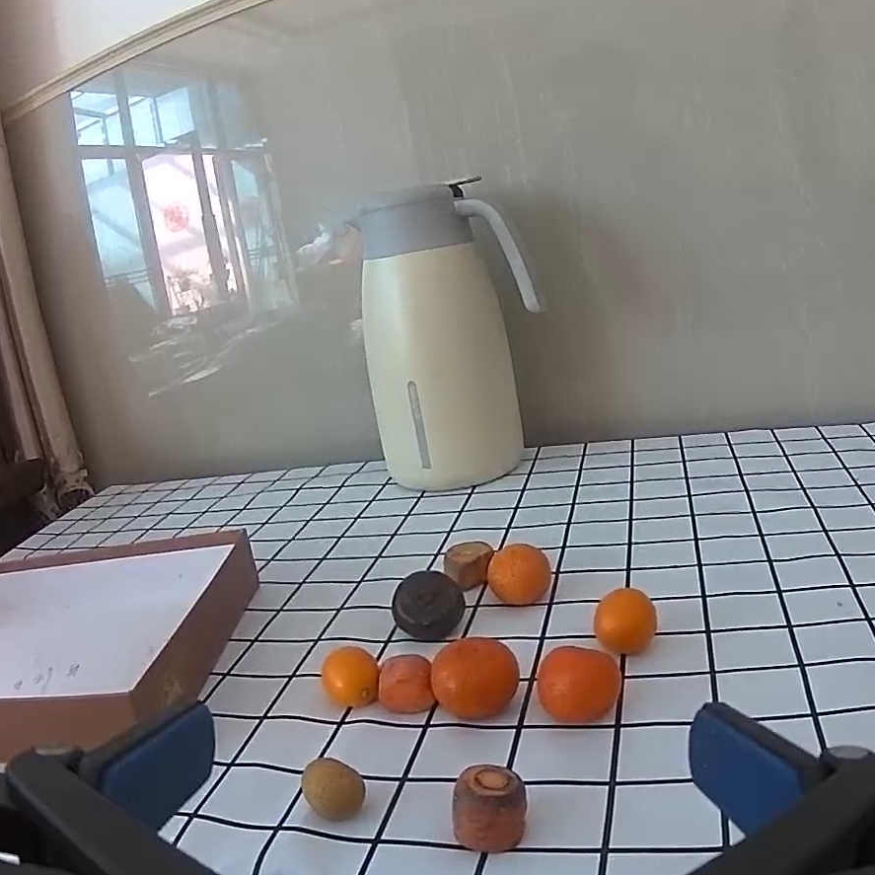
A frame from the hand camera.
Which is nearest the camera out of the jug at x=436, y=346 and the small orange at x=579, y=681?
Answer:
The small orange, it seems.
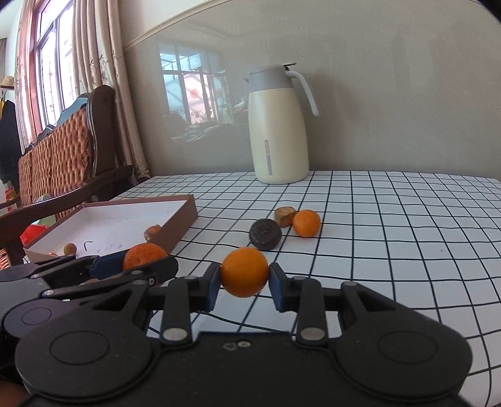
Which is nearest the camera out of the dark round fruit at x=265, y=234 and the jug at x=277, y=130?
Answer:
The dark round fruit, it seems.
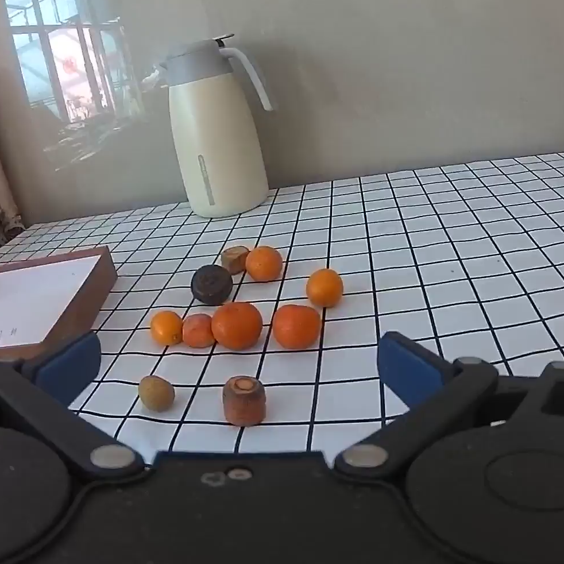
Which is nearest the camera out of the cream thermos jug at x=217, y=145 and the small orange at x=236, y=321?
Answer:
The small orange, it seems.
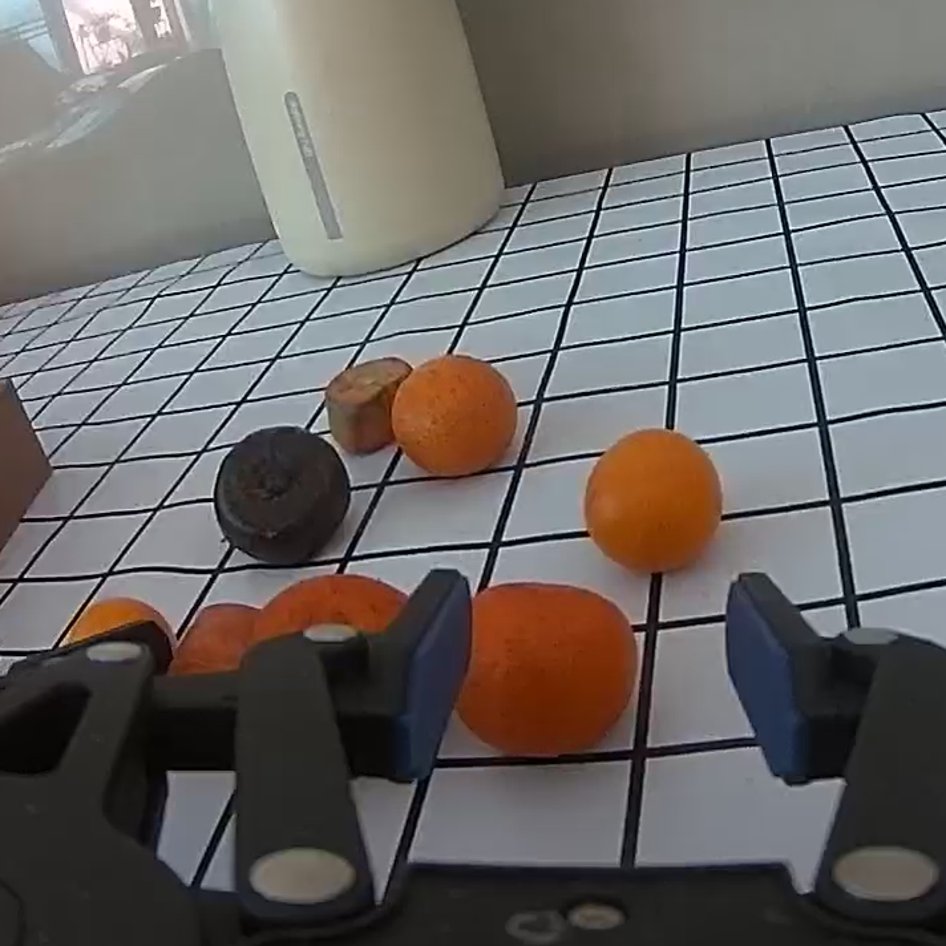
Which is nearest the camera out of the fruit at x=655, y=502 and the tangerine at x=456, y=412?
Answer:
The fruit, it seems.
